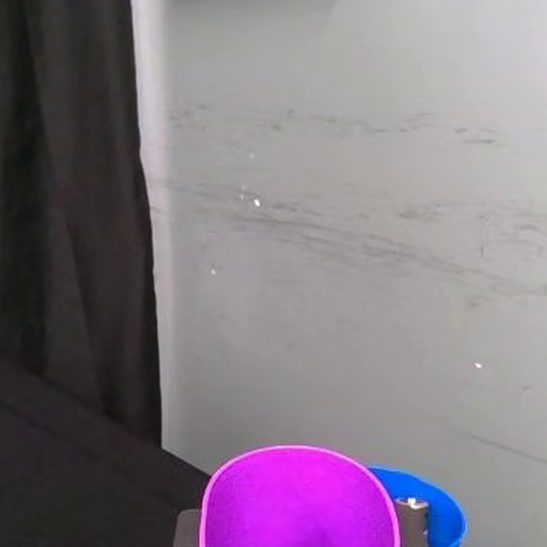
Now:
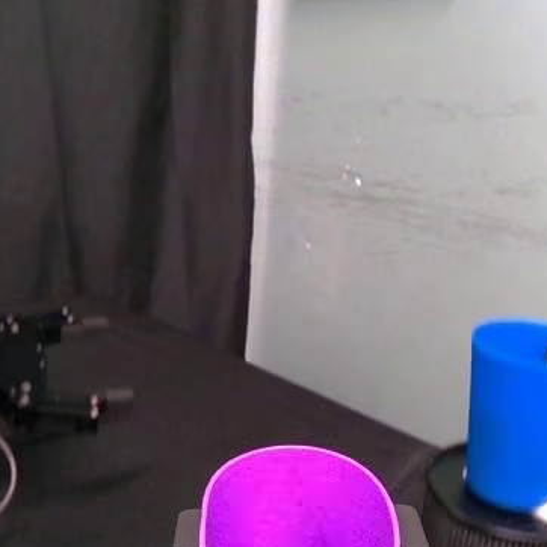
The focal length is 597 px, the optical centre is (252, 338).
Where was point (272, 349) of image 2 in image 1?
[189, 388]
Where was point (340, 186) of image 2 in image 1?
[239, 208]
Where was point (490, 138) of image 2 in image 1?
[388, 156]
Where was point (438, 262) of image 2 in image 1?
[347, 291]
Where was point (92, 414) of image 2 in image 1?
out of view
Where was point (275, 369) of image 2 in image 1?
[195, 401]
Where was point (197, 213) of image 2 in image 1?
[87, 245]
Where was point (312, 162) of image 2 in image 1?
[208, 181]
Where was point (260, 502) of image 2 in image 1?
moved
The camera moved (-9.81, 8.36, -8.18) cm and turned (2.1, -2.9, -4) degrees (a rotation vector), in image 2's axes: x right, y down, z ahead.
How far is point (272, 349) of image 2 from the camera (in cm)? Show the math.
In image 1: (189, 388)
Lens distortion: small
With the camera's turn undone = (189, 388) rotated by (-2.1, 2.9, 4) degrees = (215, 406)
Shift in x = 215 - 272 = -57 px
Pixels from centre = 215 - 252 = -37 px
Depth = (focal length * move right - pixels from centre * move ahead) / shift = (597 * (-9.81) - (-37) * (-8.18)) / (-57) = (-5856.57 - 302.66) / (-57) = -6159.23 / (-57) = 108.1 cm
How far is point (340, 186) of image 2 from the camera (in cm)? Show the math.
In image 1: (239, 208)
Lens distortion: small
With the camera's turn undone = (239, 208) rotated by (-2.1, 2.9, 4) degrees = (277, 231)
Shift in x = 277 - 340 = -63 px
Pixels from centre = 277 - 252 = 25 px
Depth = (focal length * move right - pixels from centre * move ahead) / shift = (597 * (-9.81) - 25 * (-8.18)) / (-63) = (-5856.57 - (-204.5)) / (-63) = -5652.07 / (-63) = 89.7 cm
